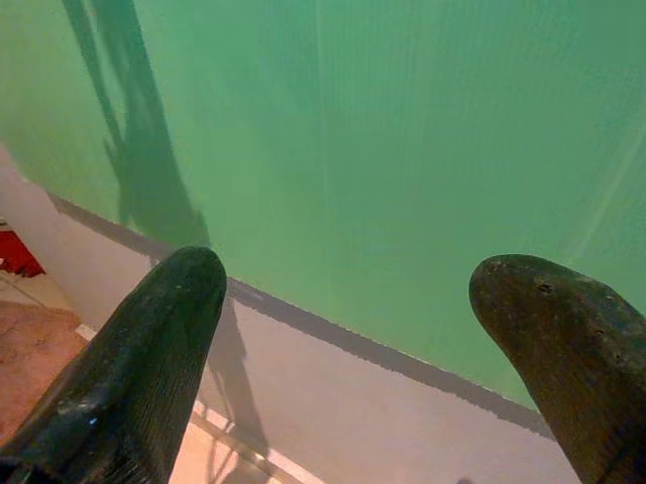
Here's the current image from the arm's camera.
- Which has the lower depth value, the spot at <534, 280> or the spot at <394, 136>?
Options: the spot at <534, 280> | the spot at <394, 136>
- the spot at <534, 280>
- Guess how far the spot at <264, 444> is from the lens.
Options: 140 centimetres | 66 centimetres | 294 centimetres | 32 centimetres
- 66 centimetres
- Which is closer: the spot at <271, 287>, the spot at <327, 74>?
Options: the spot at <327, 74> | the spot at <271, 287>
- the spot at <327, 74>
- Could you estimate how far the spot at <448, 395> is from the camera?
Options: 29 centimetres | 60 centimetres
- 29 centimetres
